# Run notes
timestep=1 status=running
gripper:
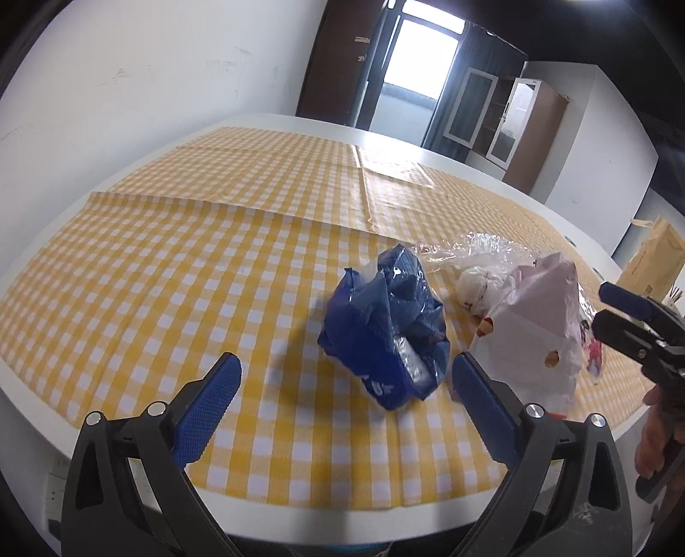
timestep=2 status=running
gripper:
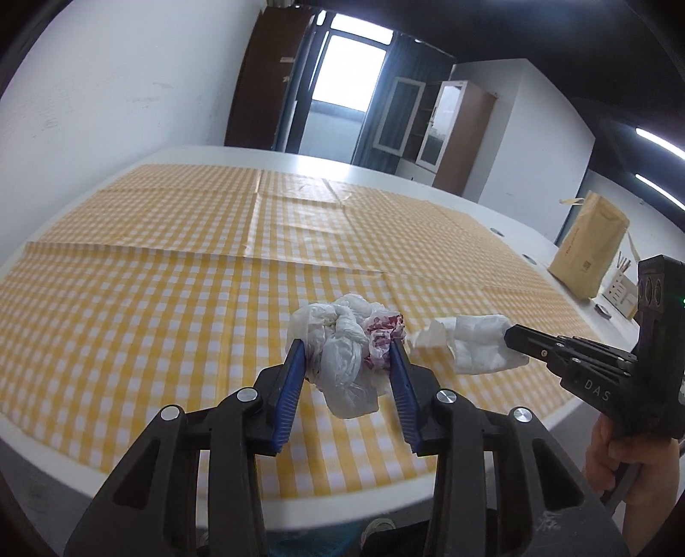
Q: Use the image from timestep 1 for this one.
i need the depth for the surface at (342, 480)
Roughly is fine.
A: The depth is 0.11 metres.
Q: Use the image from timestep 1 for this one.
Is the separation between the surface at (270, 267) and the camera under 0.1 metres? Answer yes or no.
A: No
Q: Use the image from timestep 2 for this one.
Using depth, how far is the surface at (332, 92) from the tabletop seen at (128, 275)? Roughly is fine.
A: ~3.63 metres
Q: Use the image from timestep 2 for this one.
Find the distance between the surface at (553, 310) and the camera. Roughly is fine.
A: Looks like 0.46 metres.
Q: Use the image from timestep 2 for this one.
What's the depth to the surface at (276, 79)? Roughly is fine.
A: Close to 1.67 metres.
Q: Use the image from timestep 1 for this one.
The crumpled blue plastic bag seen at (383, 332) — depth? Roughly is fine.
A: I'd say 0.13 metres.
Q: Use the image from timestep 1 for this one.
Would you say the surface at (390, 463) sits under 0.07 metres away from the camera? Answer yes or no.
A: No
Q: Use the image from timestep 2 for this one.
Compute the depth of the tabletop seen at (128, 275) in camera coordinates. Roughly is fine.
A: Around 0.22 metres.
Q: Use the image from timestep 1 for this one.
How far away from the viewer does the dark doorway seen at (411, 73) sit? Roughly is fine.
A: 2.54 metres.
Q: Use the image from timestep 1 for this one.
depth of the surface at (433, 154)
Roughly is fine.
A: Close to 0.95 metres.
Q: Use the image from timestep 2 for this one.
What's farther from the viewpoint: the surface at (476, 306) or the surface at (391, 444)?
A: The surface at (476, 306) is further.
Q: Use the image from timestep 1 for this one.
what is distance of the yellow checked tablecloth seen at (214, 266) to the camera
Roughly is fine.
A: I'd say 0.21 metres.
